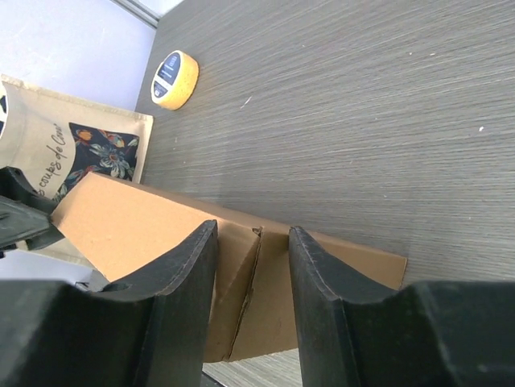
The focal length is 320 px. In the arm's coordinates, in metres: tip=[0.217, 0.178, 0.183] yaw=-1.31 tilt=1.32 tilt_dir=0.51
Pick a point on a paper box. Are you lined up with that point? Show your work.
Paper box: pixel (122, 223)
Spot straight below the gripper: (252, 231)
Error right in the image ≈ -0.107 m
Error up in the image ≈ 0.018 m
Image right, in the arm's axes = (cos(yaw), sin(yaw)) = (cos(-1.31), sin(-1.31)) = (0.258, -0.966)
Image up, in the arm's axes = (-sin(yaw), cos(yaw)) = (0.966, 0.258)
Move = error right * image right + error up * image up = -0.107 * (0.258, -0.966) + 0.018 * (0.966, 0.258) = (-0.010, 0.108) m
New position = tip + move = (0.217, 0.178) + (-0.010, 0.108) = (0.207, 0.286) m
Distance to move = sqrt((-0.010)^2 + 0.108^2) = 0.108 m
Lined up (within 0.02 m)? 0.108 >= 0.02, so no
